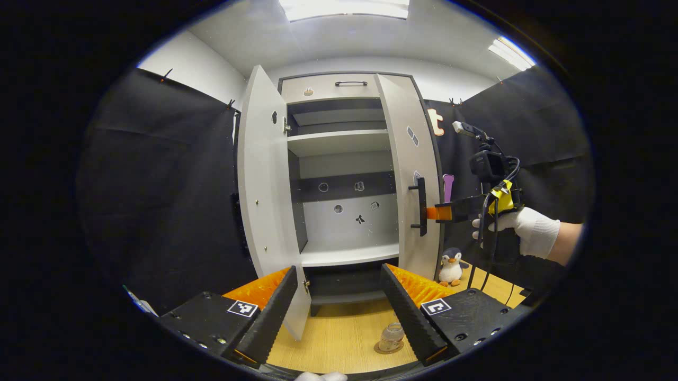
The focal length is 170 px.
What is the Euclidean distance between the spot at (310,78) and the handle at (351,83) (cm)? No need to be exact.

16

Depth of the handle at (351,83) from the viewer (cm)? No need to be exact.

49

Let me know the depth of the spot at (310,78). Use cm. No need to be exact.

49

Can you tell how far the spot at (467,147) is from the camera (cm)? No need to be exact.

95

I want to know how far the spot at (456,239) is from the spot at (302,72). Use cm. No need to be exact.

233

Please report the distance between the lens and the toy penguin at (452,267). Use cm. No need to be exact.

55

